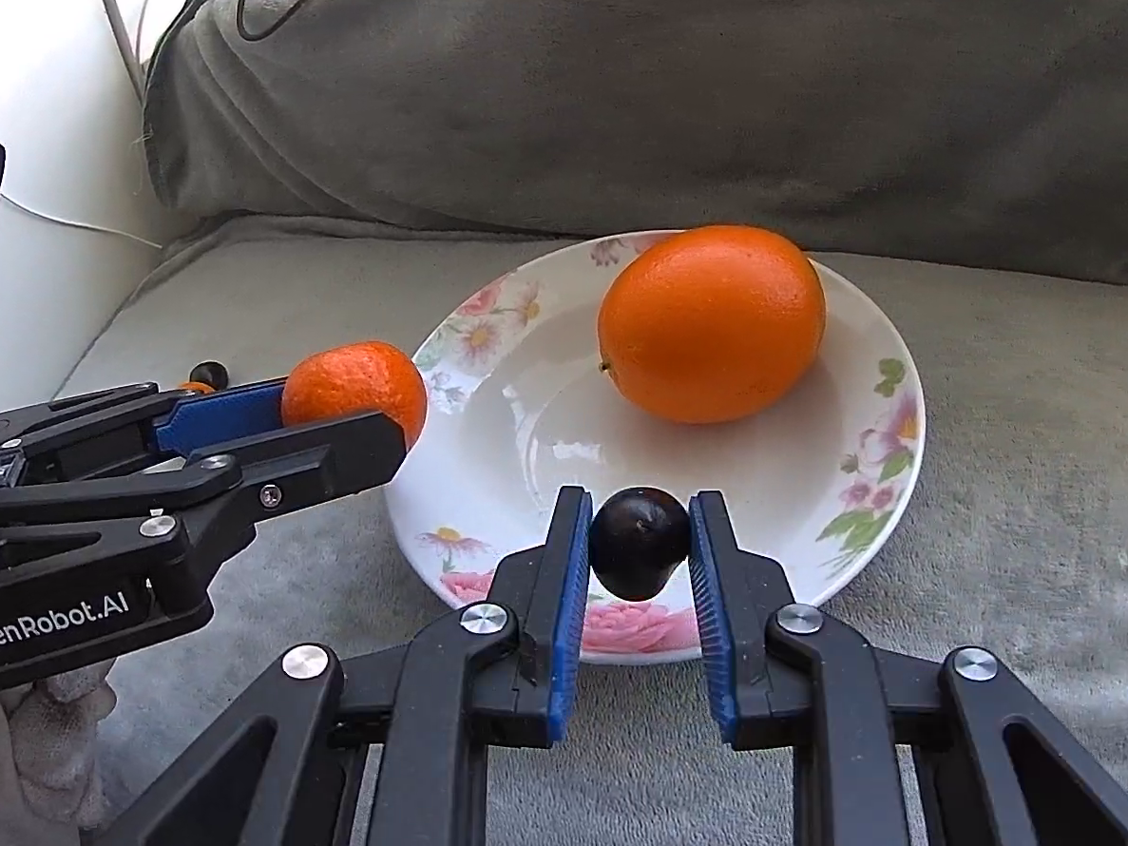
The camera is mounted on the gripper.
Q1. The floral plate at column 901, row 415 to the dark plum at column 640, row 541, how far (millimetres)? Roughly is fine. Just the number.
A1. 100

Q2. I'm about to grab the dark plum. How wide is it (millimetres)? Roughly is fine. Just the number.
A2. 19

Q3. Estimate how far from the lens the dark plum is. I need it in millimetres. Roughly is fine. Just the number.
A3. 109

